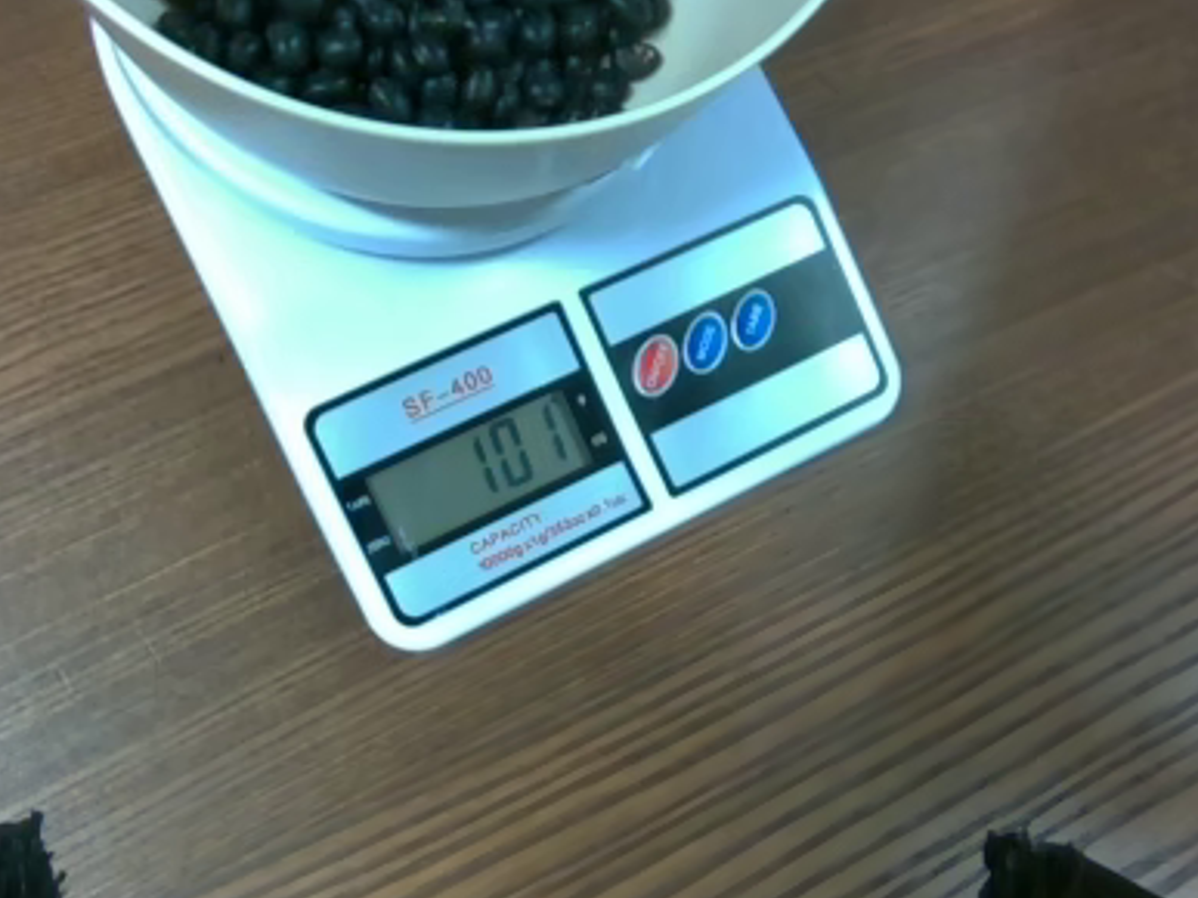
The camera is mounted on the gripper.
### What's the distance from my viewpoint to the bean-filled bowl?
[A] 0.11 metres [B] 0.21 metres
[B] 0.21 metres

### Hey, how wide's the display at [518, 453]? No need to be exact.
0.02 metres

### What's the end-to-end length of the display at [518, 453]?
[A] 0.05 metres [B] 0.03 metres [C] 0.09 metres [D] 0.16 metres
[A] 0.05 metres

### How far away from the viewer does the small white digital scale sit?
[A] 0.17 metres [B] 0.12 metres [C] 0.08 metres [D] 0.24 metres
[D] 0.24 metres

